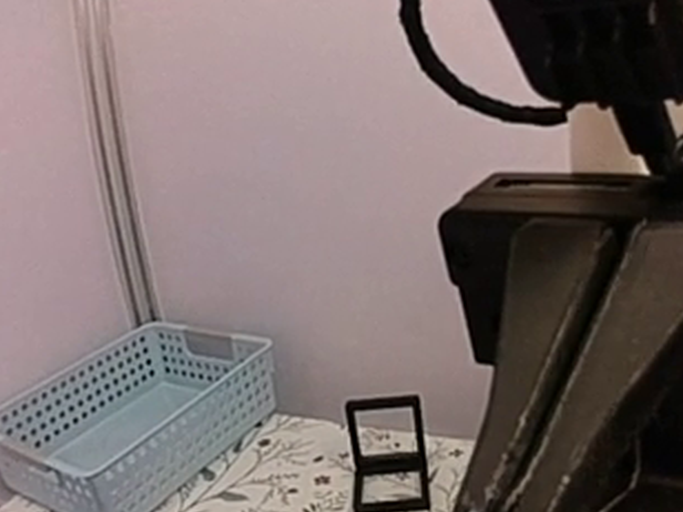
Is it the spot at <666, 384> or the spot at <69, 475> that's farther from the camera? Answer in a sentence. Answer: The spot at <69, 475> is more distant.
Please give distance of the spot at <69, 475> from the spot at <511, 342>. No need to be exact. Answer in a sentence. Answer: It comes to 61 cm.
What distance is the spot at <511, 342> from the camera at? No need to be exact. Tell me briefly. Answer: Roughly 13 cm.
